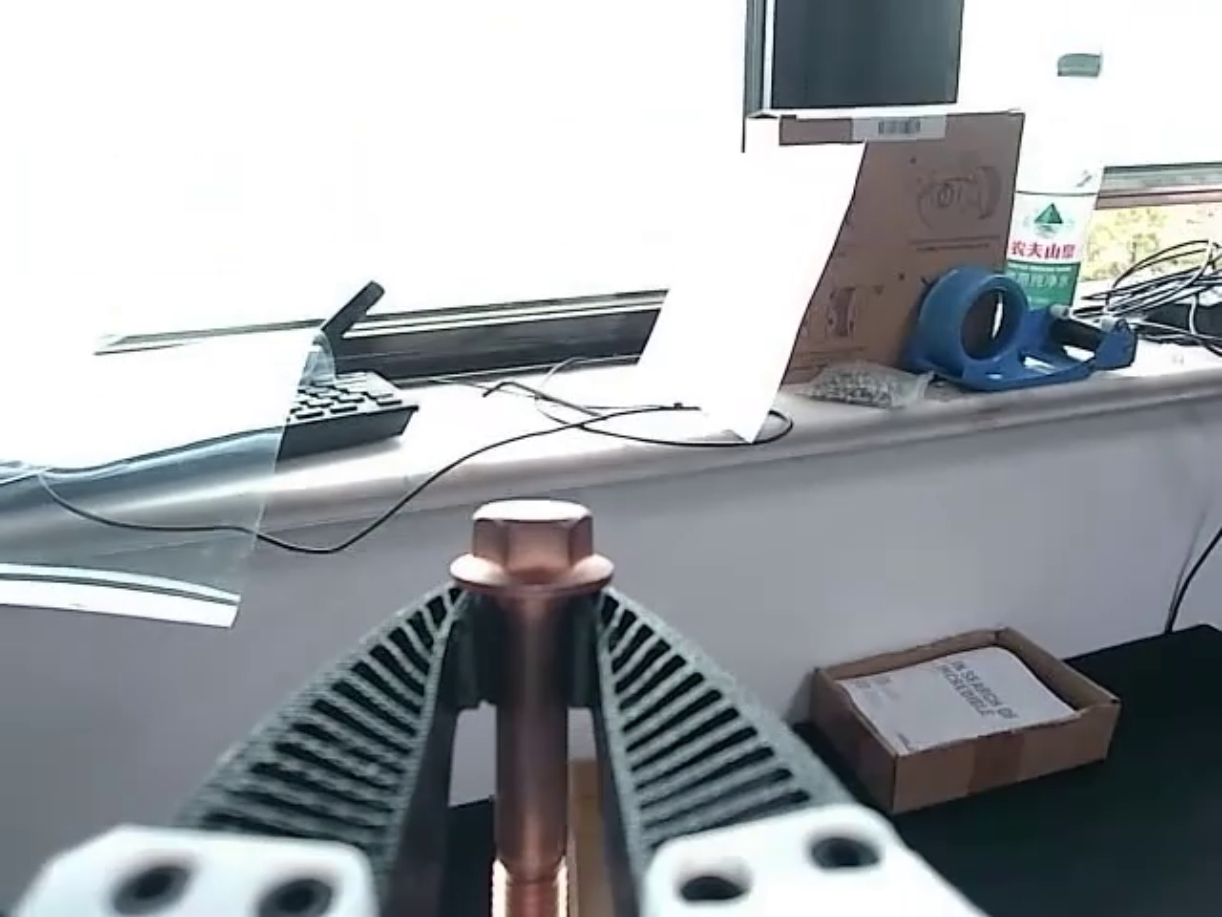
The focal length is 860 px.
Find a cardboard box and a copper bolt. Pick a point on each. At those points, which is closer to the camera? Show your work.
Cardboard box: at (969, 765), depth: about 69.9 cm
Copper bolt: at (531, 558), depth: about 12.5 cm
Comparison: 12.5 < 69.9
Closer to the camera: copper bolt
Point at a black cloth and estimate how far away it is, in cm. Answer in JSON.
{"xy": [1117, 839], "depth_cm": 67.3}
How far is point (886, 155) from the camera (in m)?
0.672
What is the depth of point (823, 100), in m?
0.833
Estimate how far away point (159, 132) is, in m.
0.735
